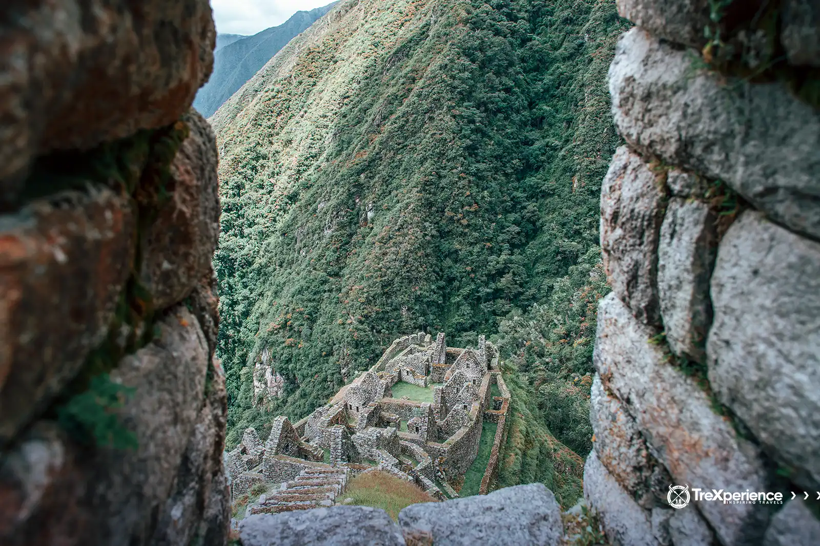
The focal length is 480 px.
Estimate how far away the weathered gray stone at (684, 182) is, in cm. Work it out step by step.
Edges: (666, 180), (707, 186)
True size ~ 34.2 cm
Size in the image = sqrt((707 - 666)**2 + (186 - 180)**2) = 41 px
Distance = focal length * true size / size in the image = 480 * 34.2 / 41 = 400.4 cm
